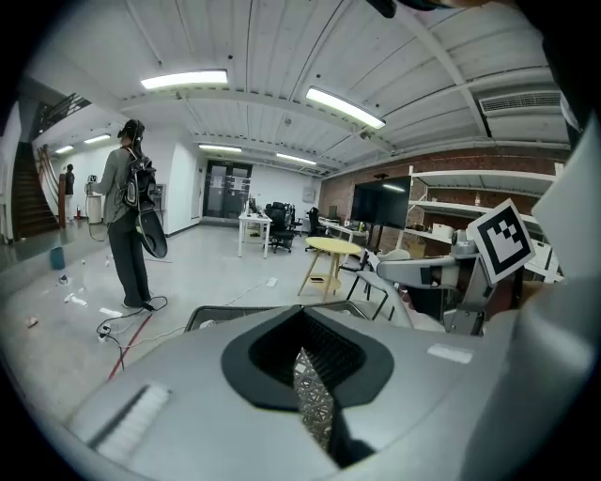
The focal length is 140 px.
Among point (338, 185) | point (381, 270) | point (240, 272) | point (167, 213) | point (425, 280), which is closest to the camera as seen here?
point (425, 280)

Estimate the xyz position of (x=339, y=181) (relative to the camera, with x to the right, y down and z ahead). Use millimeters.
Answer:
(1456, -1998, 4742)

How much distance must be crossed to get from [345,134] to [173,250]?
4.390 m

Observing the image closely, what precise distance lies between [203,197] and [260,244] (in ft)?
10.839

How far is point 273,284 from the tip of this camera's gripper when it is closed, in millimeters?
1835

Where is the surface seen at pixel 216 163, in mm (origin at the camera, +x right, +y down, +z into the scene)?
(-3106, -2806, 4580)

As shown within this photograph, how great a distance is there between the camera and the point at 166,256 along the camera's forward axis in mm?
1914

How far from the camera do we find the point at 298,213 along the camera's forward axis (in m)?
5.588

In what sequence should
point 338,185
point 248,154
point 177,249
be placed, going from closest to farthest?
point 177,249, point 248,154, point 338,185

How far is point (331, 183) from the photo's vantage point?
5189mm

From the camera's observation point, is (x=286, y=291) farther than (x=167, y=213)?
No

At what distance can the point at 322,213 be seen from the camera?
18.564ft

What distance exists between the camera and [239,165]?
4.818m

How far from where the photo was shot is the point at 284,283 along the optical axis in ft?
6.305

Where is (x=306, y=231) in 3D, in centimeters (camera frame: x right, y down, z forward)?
(33.7, -26.3, 588.5)

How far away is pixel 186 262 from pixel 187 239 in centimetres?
151.2

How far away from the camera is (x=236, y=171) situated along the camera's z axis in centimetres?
482.6

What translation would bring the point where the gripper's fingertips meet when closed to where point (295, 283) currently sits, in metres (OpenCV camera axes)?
(-0.053, 0.596, 1.855)

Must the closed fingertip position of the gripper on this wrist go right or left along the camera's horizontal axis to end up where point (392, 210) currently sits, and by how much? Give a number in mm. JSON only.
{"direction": "right", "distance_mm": 1307}

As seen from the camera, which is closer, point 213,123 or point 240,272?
point 240,272

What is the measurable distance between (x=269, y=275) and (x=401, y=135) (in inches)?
144.53

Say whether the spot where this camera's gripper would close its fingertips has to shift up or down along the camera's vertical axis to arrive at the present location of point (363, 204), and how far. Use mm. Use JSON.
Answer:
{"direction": "up", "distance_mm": 650}

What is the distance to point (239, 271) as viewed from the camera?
2.042m

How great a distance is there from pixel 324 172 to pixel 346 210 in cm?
212.3

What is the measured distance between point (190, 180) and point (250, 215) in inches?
107.98

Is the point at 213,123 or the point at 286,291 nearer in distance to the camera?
the point at 286,291

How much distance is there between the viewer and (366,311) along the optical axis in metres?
1.500
